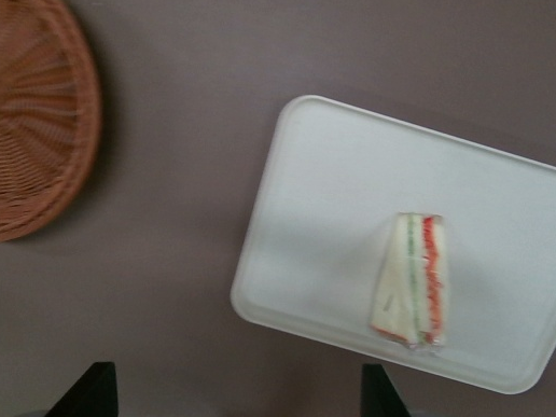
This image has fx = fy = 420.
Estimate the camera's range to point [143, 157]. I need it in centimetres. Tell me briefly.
Measured from the camera, point [143, 157] is 47.2 cm away.

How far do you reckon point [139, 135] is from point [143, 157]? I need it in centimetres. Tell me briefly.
Point [139, 135] and point [143, 157] sit about 2.5 cm from each other.

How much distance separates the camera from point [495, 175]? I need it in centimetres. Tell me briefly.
In this image, the depth of point [495, 175] is roughly 45.3 cm.

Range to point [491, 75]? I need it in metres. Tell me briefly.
Along the camera's viewing axis, point [491, 75] is 0.438 m out.

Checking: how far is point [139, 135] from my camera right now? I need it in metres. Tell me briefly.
Along the camera's viewing axis, point [139, 135] is 0.467 m out.

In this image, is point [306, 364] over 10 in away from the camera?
Yes.

